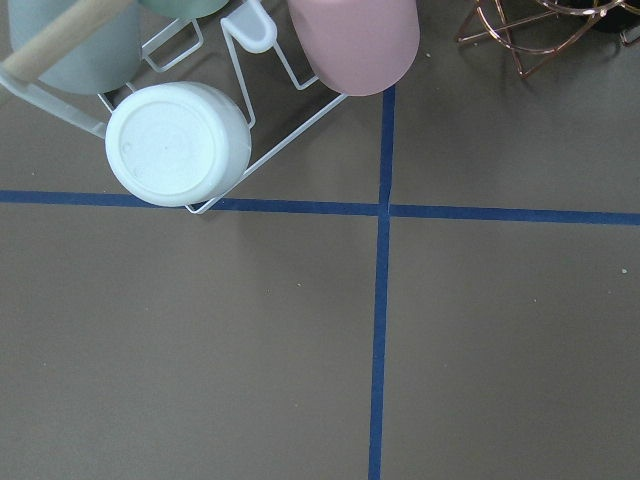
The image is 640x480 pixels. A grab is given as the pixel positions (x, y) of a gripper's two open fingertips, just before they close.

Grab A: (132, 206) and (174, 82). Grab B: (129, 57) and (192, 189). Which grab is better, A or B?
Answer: A

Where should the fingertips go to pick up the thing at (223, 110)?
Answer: [[147, 221], [226, 79]]

